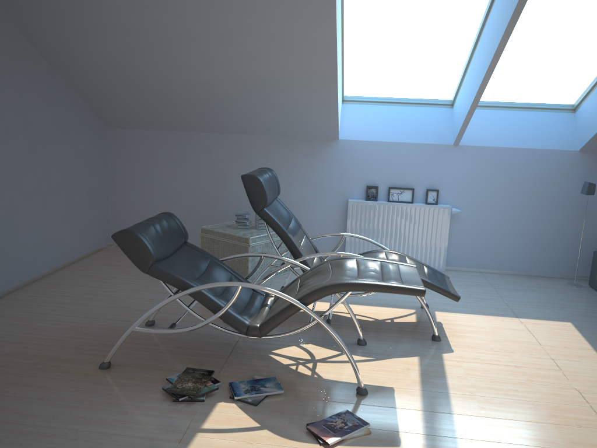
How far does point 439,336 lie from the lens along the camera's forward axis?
4.16 metres

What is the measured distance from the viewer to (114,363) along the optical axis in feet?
11.6

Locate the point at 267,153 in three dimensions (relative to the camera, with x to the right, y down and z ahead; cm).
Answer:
(-38, -86, 628)

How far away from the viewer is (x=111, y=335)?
398cm

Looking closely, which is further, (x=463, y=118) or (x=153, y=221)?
(x=463, y=118)

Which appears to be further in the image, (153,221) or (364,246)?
(364,246)

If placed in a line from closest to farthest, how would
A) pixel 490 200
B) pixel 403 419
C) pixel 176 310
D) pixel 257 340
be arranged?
pixel 403 419 → pixel 257 340 → pixel 176 310 → pixel 490 200

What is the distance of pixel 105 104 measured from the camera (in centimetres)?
587

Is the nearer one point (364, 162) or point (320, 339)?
point (320, 339)

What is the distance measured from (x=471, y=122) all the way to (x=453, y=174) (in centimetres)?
65

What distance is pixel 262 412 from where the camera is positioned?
9.92 ft

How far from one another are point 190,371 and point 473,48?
13.3 ft

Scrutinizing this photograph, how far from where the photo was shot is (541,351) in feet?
13.3

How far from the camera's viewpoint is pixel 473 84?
513 cm

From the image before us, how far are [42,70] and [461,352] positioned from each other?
4.65m

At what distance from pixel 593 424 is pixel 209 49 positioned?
161 inches

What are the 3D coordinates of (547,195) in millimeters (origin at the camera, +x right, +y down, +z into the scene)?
(2880, -327, 5987)

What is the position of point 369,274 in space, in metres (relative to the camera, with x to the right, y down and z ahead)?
(0.48, 0.34, 3.48)

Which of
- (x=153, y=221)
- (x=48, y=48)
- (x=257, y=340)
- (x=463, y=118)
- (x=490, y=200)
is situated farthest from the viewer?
(x=490, y=200)

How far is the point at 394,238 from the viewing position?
6.17m

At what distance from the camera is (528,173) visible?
597 centimetres

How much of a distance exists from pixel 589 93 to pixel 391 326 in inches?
140

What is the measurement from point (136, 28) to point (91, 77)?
45.3 inches
